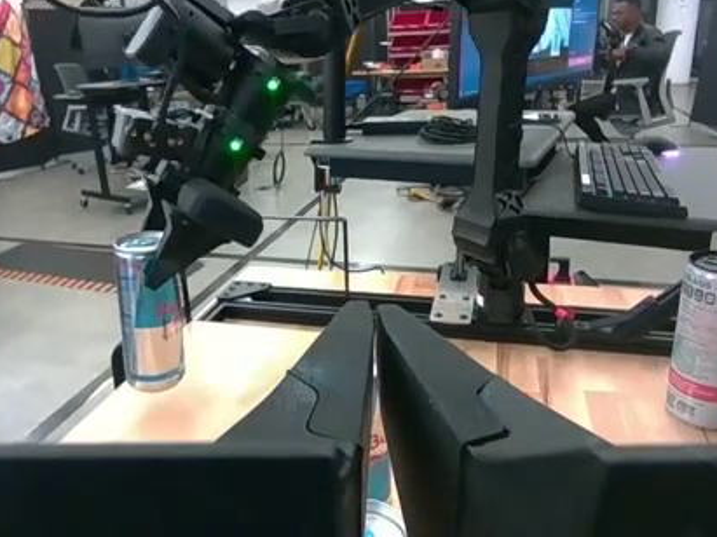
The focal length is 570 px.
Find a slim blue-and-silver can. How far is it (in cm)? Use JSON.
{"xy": [152, 311], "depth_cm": 48.0}
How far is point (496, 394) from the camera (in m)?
0.07
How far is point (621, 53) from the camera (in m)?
4.10
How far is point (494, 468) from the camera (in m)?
0.05
